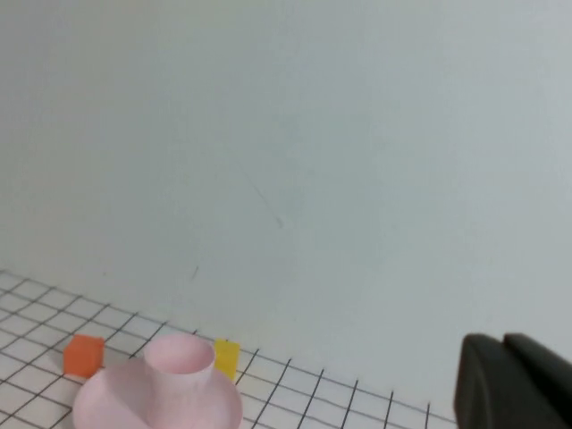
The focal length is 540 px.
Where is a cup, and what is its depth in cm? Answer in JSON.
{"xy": [180, 362], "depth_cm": 59.2}
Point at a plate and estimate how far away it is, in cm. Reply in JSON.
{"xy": [112, 404], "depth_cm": 59.5}
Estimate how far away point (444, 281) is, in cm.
63.0
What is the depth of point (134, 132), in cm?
68.4
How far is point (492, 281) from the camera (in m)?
0.613
